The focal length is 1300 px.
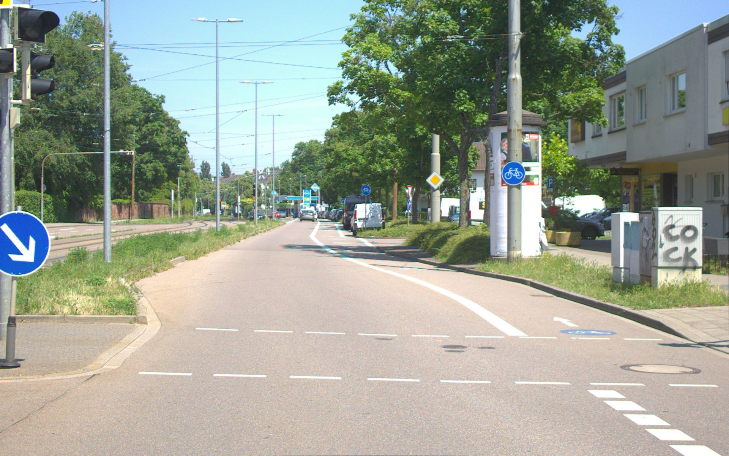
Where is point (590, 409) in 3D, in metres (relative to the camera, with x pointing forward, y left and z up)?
(10.73, -1.88, -1.53)

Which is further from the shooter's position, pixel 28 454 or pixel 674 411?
pixel 674 411

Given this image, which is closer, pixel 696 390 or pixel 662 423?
pixel 662 423

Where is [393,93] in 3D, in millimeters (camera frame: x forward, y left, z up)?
(46230, -1133, 4591)

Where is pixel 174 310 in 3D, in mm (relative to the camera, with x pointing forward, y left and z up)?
(19154, 2768, -1269)

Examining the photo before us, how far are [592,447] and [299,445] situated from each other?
2009 mm

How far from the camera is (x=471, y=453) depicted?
8604 millimetres

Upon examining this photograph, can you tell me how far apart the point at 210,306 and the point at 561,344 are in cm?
647

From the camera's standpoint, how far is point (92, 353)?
540 inches

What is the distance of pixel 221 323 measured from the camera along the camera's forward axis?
57.5 feet

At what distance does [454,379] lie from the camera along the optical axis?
12.5 meters

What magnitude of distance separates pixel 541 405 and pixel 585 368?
2.92 meters

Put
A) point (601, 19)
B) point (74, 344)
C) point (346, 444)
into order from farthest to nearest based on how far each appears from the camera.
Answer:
point (601, 19), point (74, 344), point (346, 444)

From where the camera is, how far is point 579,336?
17077 mm

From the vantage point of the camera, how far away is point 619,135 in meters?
52.7

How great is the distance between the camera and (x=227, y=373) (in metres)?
12.4

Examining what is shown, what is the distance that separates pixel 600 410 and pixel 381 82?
38.2 metres

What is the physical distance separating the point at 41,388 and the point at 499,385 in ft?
13.7

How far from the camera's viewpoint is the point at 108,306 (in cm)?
1808

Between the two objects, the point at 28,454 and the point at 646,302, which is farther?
the point at 646,302

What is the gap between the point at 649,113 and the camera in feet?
157

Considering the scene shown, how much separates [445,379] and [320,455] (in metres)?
4.20

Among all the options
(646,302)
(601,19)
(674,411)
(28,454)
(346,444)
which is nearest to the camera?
(28,454)
